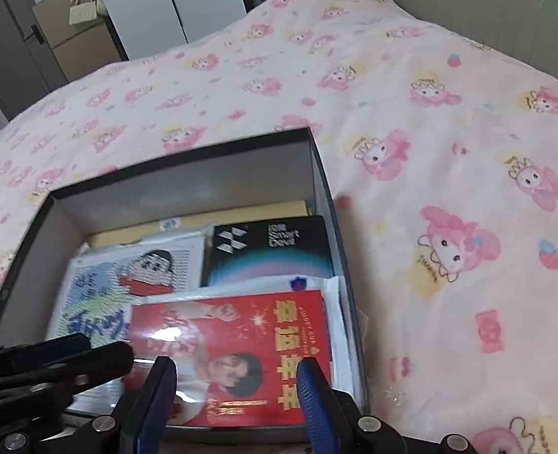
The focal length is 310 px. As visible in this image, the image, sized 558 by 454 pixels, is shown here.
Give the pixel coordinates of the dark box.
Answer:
(185, 158)

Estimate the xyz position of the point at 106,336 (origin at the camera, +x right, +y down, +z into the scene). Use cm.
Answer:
(-14.9, 9.2, 22.8)

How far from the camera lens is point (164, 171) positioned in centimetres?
28.9

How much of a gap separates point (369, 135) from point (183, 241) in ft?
0.889

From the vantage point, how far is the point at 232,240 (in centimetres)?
27.7

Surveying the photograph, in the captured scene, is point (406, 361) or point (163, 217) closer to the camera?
point (406, 361)

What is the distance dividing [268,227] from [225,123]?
0.284m

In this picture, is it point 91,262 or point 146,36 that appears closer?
point 91,262

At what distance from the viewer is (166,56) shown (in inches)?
32.07

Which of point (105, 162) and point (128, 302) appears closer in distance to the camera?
point (128, 302)

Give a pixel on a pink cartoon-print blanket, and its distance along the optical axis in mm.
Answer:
(466, 189), 277 mm

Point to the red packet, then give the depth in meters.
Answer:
[239, 351], 0.181 meters

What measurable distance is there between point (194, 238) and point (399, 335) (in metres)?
0.201

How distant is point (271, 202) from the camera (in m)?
0.331

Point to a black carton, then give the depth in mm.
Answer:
(269,245), 268 mm

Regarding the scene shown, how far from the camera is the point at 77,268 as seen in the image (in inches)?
11.30

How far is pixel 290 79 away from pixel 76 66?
189.8cm

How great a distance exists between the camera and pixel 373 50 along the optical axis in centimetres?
51.2

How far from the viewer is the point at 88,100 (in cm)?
76.3

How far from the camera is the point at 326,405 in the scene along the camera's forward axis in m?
0.082

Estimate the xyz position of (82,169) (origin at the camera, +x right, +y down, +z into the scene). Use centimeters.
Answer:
(-35.9, -12.4, 49.5)
